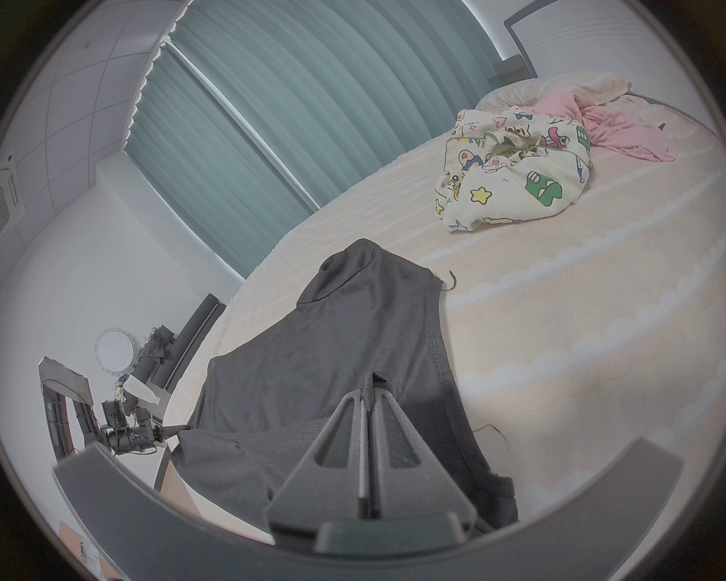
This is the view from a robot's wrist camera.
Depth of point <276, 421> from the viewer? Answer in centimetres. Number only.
19

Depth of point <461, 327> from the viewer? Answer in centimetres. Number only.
15

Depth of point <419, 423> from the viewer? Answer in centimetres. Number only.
11

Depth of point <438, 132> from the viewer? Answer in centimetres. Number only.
108

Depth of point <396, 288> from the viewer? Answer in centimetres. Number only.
22

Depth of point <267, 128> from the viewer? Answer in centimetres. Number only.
116

